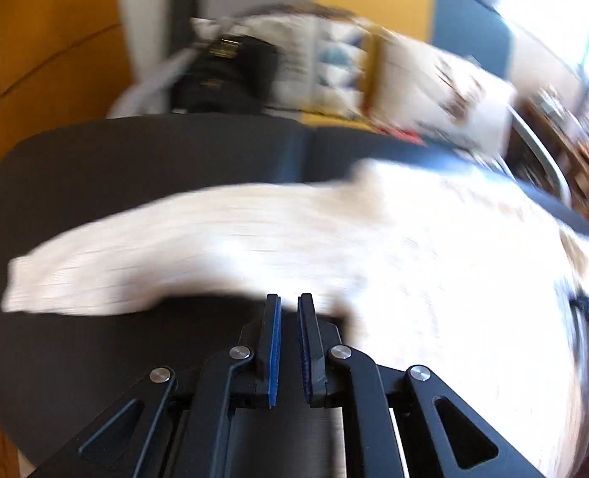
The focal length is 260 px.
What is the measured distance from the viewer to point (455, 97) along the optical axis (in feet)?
1.842

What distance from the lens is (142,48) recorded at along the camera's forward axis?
832 mm

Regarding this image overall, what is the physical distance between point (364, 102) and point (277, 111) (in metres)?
0.266

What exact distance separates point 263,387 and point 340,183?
261mm

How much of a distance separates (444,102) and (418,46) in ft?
0.599

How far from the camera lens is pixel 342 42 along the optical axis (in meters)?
0.527

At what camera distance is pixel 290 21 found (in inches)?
20.26

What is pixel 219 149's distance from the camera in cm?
31.1

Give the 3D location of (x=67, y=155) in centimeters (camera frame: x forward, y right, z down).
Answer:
(30.8, -39.7, -14.7)

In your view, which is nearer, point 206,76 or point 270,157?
point 270,157

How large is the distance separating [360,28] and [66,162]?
0.742m

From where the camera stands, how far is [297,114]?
27.49 inches

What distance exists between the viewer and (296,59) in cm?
57.3

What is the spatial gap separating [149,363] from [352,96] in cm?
74.4

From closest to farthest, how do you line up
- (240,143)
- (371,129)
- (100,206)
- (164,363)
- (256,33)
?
(164,363) < (100,206) < (240,143) < (256,33) < (371,129)

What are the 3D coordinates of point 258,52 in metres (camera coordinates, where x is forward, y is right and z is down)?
(0.517, -0.084, -0.463)

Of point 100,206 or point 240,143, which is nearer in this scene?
point 100,206

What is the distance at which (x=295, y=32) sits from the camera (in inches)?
20.76

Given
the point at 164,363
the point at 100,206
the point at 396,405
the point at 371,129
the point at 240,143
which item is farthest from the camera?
the point at 371,129

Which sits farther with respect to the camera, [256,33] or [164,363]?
[256,33]

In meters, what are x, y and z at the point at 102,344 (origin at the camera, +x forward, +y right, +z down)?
(0.169, -0.169, 0.095)

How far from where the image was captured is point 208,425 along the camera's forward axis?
48 millimetres

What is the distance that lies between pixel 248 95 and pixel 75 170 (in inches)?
17.37
